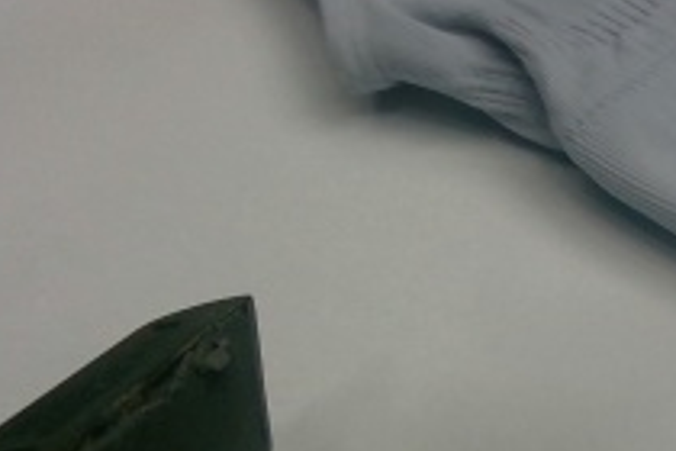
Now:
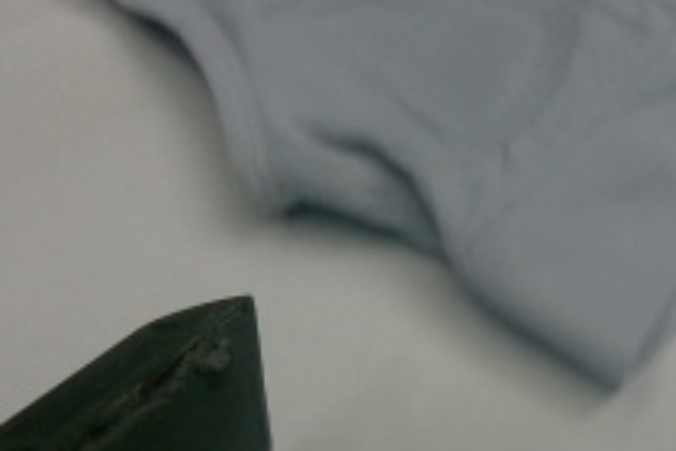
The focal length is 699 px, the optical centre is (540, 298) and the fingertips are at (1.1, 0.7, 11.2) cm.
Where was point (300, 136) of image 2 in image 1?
[401, 14]
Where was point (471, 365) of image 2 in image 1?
[577, 253]
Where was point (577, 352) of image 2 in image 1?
out of view
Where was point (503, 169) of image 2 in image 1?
[616, 54]
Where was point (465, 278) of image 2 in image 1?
[573, 159]
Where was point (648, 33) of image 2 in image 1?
out of view
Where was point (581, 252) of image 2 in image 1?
out of view
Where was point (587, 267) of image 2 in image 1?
out of view
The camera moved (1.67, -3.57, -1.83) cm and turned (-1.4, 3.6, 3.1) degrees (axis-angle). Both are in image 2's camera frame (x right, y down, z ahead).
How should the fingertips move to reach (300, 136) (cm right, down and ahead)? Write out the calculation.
Match in image 1: (401, 14)
Lens distortion: small
With the camera's turn undone = (401, 14) rotated by (1.4, -3.6, -3.1) degrees = (337, -1)
Disparity in y = -1 − 136 = -137 px
Pixels from centre = -1 − 298 = -299 px
Depth = (focal length × move down − pixels from centre × move ahead) / disparity = (699 × (-3.57) − (-299) × (-1.83)) / (-137) = (-2495.43 − 547.17) / (-137) = -3042.6 / (-137) = 22.2 cm
Right of the camera = (x − centre x) × depth / focal length = (300 − 540) × 22.2 / 699 = -7.6 cm
Down from the camera = (y − centre y) × depth / focal length = (136 − 298) × 22.2 / 699 = -5.1 cm
Offset = (right, down, depth) − fingertips = (-7.6, -5.1, 22.2) − (1.1, 0.7, 11.2) = (-8.7, -5.8, 11.0) cm
Between the fingers? no
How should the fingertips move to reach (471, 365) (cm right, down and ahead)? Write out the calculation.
Match in image 1: (577, 253)
Lens distortion: small
With the camera's turn undone = (577, 253) rotated by (1.4, -3.6, -3.1) degrees = (530, 235)
Disparity in y = 235 − 365 = -130 px
Pixels from centre = 235 − 298 = -63 px
Depth = (focal length × move down − pixels from centre × move ahead) / disparity = (699 × (-3.57) − (-63) × (-1.83)) / (-130) = (-2495.43 − 115.29) / (-130) = -2610.72 / (-130) = 20.1 cm
Right of the camera = (x − centre x) × depth / focal length = (471 − 540) × 20.1 / 699 = -2.0 cm
Down from the camera = (y − centre y) × depth / focal length = (365 − 298) × 20.1 / 699 = 1.9 cm
Offset = (right, down, depth) − fingertips = (-2.0, 1.9, 20.1) − (1.1, 0.7, 11.2) = (-3.1, 1.2, 8.9) cm
Between the fingers? no
